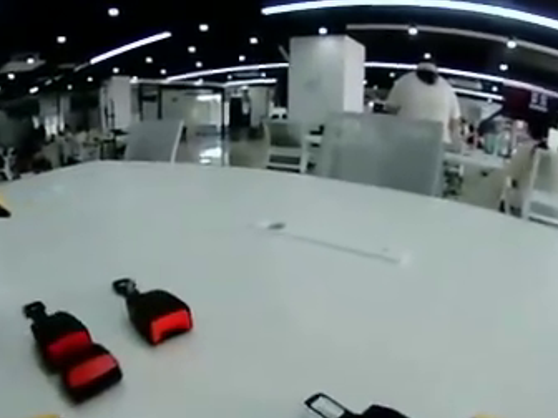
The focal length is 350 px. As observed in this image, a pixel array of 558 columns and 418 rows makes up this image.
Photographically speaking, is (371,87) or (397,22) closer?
(397,22)

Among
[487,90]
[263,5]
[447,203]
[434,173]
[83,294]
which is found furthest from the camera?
[487,90]

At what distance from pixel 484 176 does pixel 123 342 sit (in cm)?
311.2

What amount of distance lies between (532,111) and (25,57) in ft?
24.535

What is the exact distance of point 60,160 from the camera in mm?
5250

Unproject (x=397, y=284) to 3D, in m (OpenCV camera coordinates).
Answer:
(0.165, 0.099, 0.457)

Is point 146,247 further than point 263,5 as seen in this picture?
No

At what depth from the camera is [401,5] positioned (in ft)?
13.781

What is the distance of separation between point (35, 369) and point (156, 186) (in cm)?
84.6

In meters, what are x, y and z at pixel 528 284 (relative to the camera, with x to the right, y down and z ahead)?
(0.426, 0.104, 0.474)

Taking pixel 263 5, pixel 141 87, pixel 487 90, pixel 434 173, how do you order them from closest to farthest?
pixel 434 173, pixel 263 5, pixel 487 90, pixel 141 87

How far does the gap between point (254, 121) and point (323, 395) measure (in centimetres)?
650.7

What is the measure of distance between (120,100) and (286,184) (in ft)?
20.839

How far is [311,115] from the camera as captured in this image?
5.507 metres

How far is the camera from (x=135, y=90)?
6331mm

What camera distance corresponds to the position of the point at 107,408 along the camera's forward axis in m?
0.217

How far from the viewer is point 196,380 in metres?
0.263

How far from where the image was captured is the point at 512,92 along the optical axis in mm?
2619

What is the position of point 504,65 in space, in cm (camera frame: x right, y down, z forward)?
(408.4, -280.7, 506.3)

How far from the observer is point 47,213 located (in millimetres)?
771

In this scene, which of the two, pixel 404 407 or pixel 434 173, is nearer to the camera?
pixel 404 407

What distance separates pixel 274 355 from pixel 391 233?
451mm

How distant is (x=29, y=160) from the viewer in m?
4.954
